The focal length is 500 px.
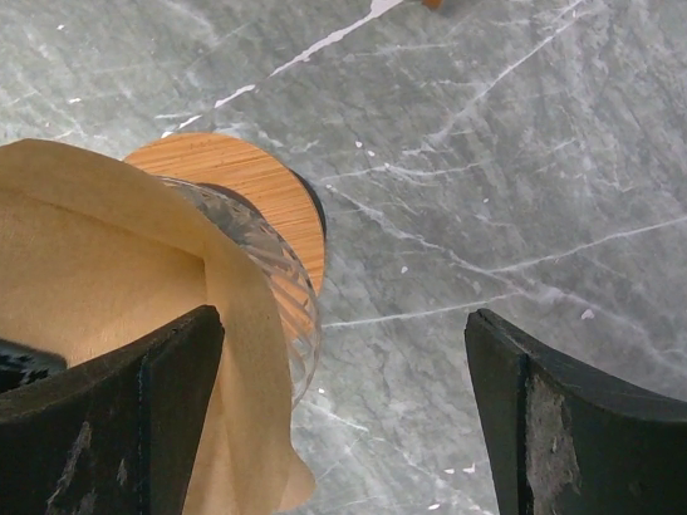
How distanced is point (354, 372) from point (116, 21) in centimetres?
29.0

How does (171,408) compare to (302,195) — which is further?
(302,195)

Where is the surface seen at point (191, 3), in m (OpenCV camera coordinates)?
(-0.100, -0.168, 0.327)

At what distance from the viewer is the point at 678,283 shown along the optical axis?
0.35 m

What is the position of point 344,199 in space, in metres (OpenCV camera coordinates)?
(0.001, -0.041, 0.345)

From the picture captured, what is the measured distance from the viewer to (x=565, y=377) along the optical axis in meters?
0.09

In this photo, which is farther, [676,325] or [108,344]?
[676,325]

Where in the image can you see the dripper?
(300, 314)

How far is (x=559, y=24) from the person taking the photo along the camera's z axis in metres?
0.33

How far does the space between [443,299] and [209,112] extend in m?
0.21

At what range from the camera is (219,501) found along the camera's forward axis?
0.14 m

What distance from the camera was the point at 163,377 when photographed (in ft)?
0.35

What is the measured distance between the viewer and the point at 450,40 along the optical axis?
0.33 m

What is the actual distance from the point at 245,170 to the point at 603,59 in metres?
0.28

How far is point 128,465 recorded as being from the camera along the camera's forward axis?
92 millimetres

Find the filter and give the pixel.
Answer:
[77, 271]

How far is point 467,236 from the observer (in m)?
0.35

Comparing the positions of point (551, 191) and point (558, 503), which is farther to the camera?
point (551, 191)

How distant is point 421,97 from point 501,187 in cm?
8.4
